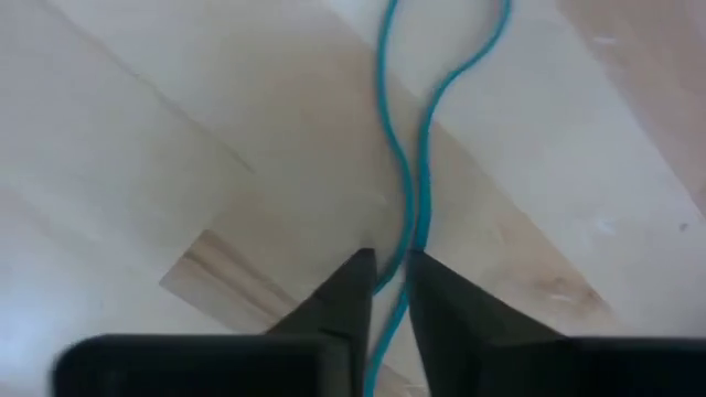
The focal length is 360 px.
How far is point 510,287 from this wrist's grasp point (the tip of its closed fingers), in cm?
4.1

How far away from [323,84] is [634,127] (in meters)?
0.092

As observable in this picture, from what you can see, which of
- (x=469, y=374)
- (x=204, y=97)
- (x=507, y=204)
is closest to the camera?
(x=469, y=374)

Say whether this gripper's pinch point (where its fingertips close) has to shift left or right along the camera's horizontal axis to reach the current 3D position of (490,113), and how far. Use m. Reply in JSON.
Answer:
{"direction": "right", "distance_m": 0.026}

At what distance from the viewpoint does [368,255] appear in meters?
0.100

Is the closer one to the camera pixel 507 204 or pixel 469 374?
pixel 469 374

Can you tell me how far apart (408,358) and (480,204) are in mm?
56

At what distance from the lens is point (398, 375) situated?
119 mm

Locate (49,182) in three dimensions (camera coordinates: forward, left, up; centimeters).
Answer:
(8.2, 7.1, 0.5)

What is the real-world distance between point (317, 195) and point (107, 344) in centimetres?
6.3

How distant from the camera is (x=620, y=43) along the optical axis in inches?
3.78

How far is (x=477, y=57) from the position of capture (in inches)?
3.57

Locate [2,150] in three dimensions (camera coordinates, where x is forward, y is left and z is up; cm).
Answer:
(7.9, 7.8, 1.1)

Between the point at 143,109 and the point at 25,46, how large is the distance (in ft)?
0.079

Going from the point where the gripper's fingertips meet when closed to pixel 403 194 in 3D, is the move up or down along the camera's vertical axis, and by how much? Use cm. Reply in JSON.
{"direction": "up", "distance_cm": 2.1}

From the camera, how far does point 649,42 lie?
9.7 centimetres

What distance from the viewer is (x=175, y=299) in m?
0.097

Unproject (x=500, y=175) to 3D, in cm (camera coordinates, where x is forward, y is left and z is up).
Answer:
(10.2, -4.1, 0.8)

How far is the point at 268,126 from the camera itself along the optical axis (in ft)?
0.286

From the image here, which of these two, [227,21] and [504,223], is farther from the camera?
[504,223]

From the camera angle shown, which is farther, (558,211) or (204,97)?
(558,211)

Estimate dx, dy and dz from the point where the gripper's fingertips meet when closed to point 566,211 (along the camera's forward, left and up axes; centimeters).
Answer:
(0.1, -5.5, 1.6)

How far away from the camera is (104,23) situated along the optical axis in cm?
7.5

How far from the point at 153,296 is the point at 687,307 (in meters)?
0.183

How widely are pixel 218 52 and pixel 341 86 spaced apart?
29 mm

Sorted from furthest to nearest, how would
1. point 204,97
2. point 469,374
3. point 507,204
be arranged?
point 507,204
point 204,97
point 469,374

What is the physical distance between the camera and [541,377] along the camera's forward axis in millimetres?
42
